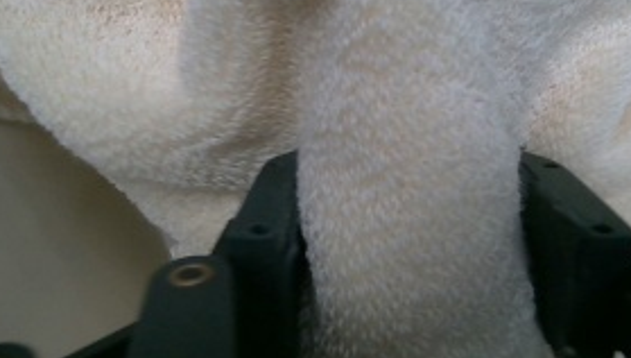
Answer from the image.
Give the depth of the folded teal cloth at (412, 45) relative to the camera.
No folded teal cloth in view, so I can't say.
What's the depth to the spot at pixel (433, 5)?
7.5 centimetres
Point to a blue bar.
I can't find the blue bar in this picture.
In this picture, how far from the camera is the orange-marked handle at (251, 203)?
I can't find the orange-marked handle in this picture.
Do you have the towel in sight?
yes
